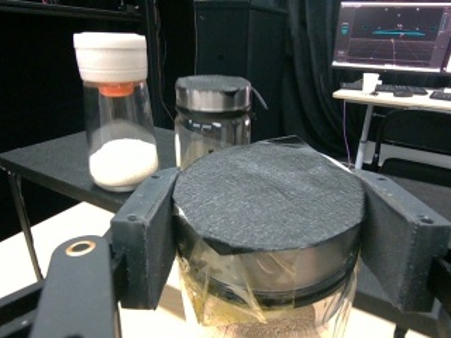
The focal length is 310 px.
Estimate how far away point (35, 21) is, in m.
1.140
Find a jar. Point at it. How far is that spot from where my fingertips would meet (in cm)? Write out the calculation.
Where the fingertips would meet: pixel (261, 186), depth ≈ 11.2 cm
Jar: pixel (110, 52), depth ≈ 23.8 cm
Forward = object depth - fingertip depth = 23.8 - 11.2 = 12.6 cm
Right of the fingertips ≈ -10.8 cm
Down from the fingertips ≈ -9.7 cm
Total distance = √(forward² + right² + down²) = √(12.6² + (-10.8)² + (-9.7)²) = 19.2 cm
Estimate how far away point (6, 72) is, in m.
1.089
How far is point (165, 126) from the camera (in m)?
1.758
